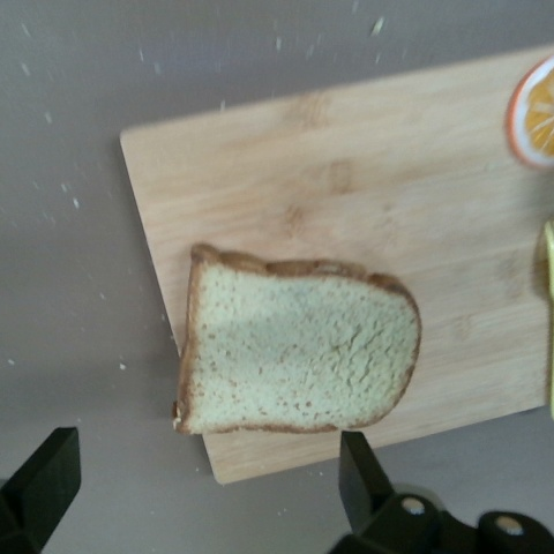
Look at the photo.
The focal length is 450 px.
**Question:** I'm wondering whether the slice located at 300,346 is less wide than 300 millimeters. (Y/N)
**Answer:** Y

